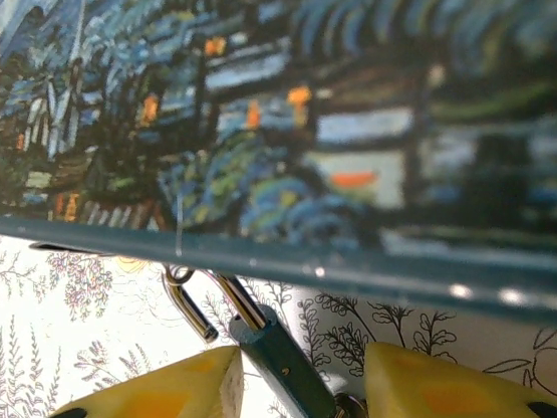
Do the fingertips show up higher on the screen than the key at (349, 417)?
Yes.
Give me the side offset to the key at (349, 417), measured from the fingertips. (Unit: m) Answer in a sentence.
Lining my fingers up with the key at (349, 417) takes a sideways move of 0.012 m right.
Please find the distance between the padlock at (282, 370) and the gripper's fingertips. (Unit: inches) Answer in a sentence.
The padlock at (282, 370) is located 0.5 in from the end effector's fingertips.
